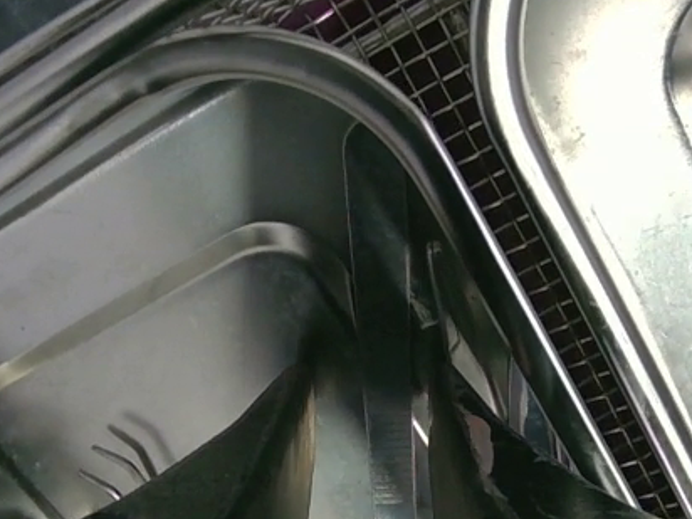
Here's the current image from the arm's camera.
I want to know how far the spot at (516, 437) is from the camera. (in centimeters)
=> 9.9 cm
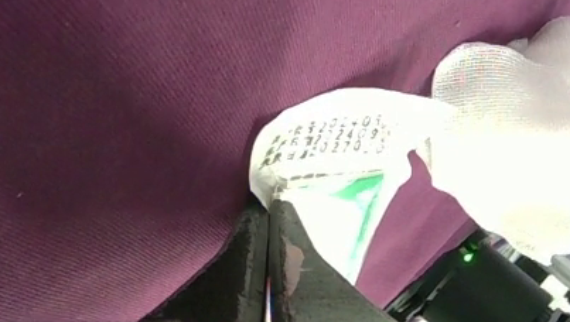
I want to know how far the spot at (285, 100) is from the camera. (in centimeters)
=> 12.1 cm
